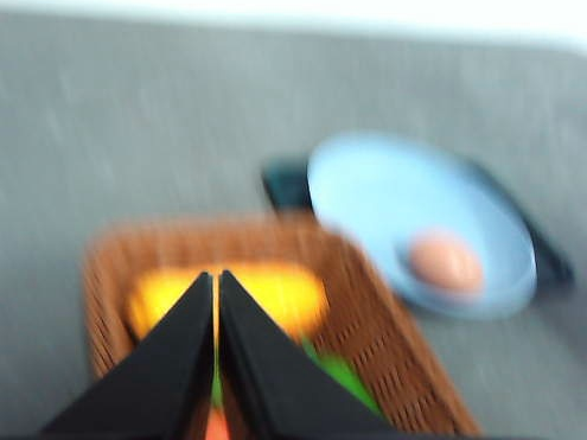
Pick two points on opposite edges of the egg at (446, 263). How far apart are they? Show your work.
Actual span ≈ 4.6 cm
Opposite edges: (437, 291), (456, 238)
Span in the image = √((456 - 437)² + (291 - 238)²) = 56 px
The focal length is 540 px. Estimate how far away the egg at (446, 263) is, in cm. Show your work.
Distance = focal length · actual span / span in the image = 540 · 4.6 / 56 = 44.4 cm
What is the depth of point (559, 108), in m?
0.82
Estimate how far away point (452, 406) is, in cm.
30.4
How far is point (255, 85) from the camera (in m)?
0.68
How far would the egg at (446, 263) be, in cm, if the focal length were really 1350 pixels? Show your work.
Distance = focal length · actual span / span in the image = 1350 · 4.6 / 56 = 110.9 cm
